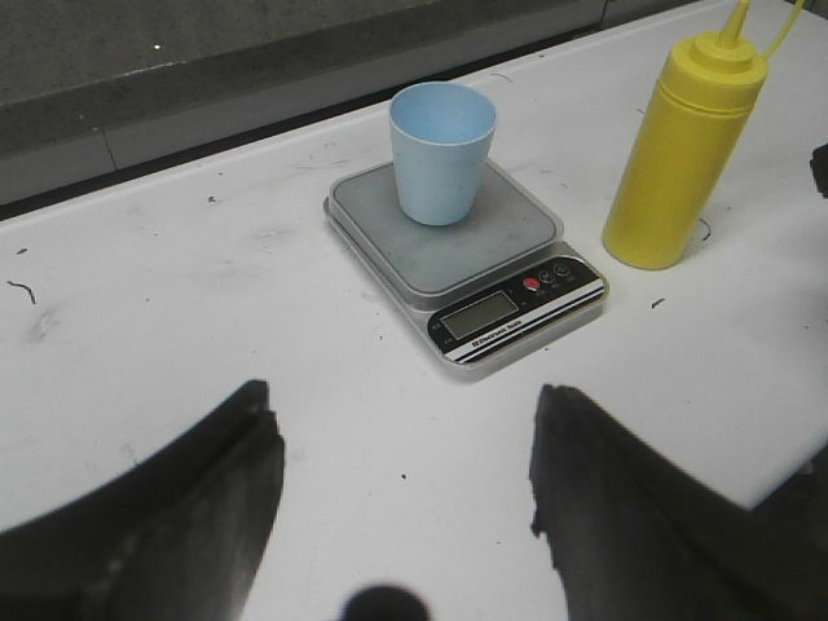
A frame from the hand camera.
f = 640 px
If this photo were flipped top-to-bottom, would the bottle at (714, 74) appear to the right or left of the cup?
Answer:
right
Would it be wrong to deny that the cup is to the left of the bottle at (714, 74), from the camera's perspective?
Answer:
yes
